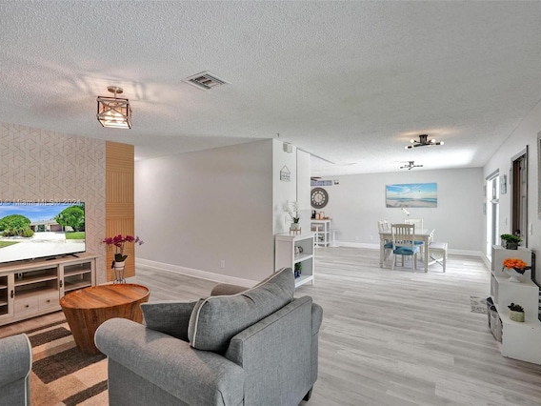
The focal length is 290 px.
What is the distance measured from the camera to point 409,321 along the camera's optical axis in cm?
355

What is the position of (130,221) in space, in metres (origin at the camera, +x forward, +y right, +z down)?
(5.08, -2.43, 0.32)

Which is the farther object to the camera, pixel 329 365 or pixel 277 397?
pixel 329 365

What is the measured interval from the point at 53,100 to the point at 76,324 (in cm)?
216

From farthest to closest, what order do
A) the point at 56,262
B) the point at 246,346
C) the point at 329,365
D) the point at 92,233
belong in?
the point at 92,233 > the point at 56,262 > the point at 329,365 > the point at 246,346

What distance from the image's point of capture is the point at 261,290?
1837 mm

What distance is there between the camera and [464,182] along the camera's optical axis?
831 centimetres

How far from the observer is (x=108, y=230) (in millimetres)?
4737

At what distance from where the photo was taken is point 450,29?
1.77 metres

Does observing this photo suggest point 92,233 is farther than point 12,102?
Yes

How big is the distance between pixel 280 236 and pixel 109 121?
2924 millimetres

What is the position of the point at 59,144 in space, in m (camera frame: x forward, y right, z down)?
(4.18, -3.04, -0.85)

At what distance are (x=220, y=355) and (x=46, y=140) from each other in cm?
422

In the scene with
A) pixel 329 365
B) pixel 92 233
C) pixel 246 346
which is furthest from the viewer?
pixel 92 233

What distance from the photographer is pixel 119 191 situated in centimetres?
491

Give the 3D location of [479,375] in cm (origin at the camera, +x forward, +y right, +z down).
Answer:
(244, 170, 140)

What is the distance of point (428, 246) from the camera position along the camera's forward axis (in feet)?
20.4

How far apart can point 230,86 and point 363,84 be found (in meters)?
1.17

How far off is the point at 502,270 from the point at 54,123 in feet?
18.5

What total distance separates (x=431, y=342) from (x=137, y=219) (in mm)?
6046

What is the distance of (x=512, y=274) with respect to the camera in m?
3.10

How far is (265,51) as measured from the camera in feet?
6.65
